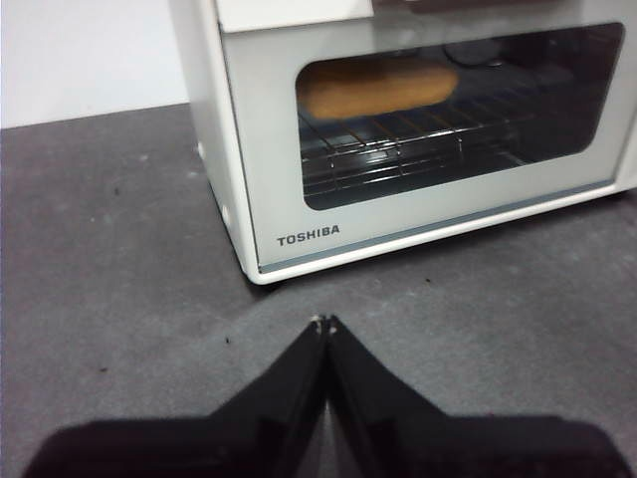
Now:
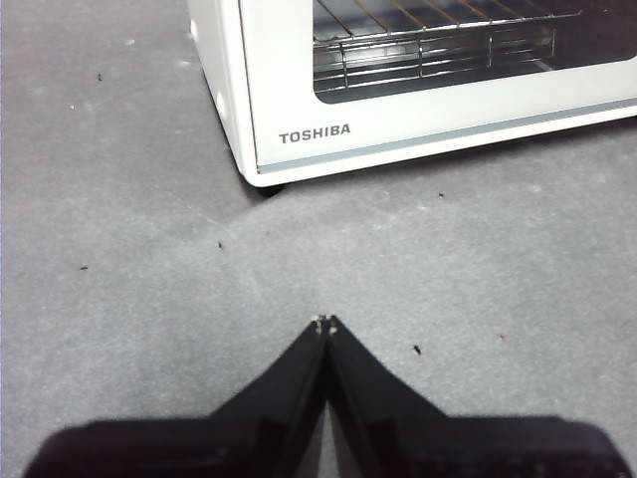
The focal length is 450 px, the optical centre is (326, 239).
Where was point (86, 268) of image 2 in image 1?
[105, 370]
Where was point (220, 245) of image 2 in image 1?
[227, 341]
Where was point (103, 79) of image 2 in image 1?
[119, 193]
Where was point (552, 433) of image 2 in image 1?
on the gripper
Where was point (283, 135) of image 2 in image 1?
[280, 239]
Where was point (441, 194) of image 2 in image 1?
[428, 280]
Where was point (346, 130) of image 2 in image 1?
[336, 230]
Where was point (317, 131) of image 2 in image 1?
[310, 233]
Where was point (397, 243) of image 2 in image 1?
[390, 329]
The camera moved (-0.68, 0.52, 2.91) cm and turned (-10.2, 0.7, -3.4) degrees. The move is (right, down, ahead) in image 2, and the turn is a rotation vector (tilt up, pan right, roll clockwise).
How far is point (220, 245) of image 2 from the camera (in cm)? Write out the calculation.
Same point in image 1: (227, 341)
Lens distortion: small
Without the rotation = (227, 341) rotated by (10.2, -0.7, 3.4) degrees = (220, 253)
Disparity in y = 253 - 245 = 8 px, too small to triangulate
Depth by eye ≈ 26.2 cm
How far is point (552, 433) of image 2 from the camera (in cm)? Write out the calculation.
Same point in image 1: it moves with the camera, so can't triangulate
Depth by eye ≈ 5.4 cm
